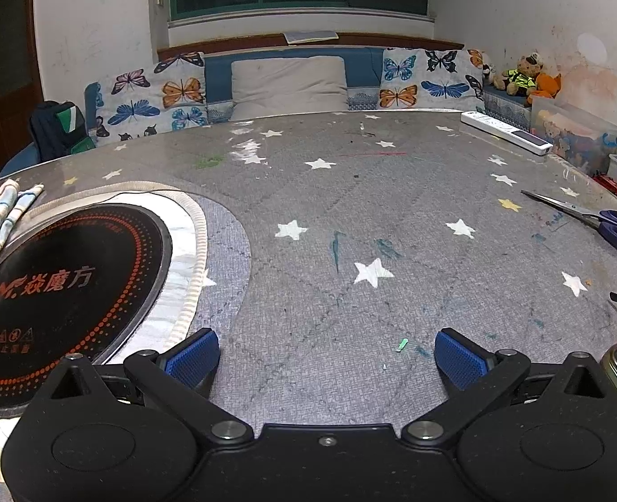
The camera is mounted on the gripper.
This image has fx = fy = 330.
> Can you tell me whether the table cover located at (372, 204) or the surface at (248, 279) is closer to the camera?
Should be the surface at (248, 279).
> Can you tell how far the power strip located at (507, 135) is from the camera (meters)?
That's 0.424 m.
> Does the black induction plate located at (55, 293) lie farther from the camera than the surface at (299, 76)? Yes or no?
no
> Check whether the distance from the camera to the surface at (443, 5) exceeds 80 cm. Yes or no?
yes
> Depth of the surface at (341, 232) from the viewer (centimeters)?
Roughly 24.2 cm from the viewpoint.
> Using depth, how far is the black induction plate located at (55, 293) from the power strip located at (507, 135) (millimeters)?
I get 583 mm.
